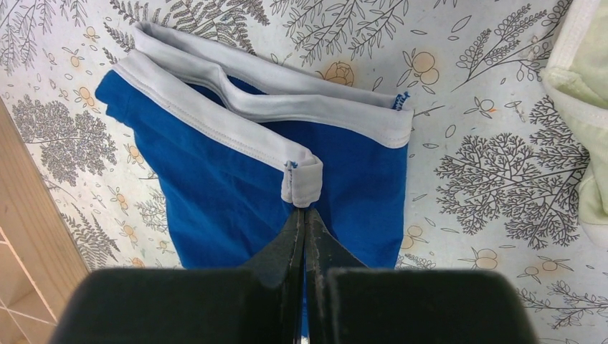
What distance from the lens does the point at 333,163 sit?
0.597ft

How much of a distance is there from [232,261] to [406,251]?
13.0 cm

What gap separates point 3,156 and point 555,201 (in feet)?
1.440

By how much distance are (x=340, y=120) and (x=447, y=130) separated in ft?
0.183

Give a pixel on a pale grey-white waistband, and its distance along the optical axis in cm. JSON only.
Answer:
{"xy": [215, 122], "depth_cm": 18.3}

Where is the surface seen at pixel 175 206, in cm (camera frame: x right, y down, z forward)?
(-10.6, 2.5, 24.8)

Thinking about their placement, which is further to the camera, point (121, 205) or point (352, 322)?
point (121, 205)

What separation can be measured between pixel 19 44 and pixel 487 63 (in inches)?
13.53

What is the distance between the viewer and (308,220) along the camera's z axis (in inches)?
4.85

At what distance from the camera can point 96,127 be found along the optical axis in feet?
0.851

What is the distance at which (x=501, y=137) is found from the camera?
151mm

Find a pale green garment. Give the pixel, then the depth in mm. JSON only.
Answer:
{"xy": [581, 107], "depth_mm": 115}

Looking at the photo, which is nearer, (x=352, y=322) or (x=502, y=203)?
(x=352, y=322)

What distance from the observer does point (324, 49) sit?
0.543 ft

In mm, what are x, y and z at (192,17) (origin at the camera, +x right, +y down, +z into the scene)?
(-69, -96, 186)

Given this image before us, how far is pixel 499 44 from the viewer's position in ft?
0.448

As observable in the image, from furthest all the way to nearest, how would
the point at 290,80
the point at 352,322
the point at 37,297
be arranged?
the point at 37,297
the point at 290,80
the point at 352,322

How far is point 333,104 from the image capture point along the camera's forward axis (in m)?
0.166

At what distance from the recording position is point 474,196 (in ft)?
0.548
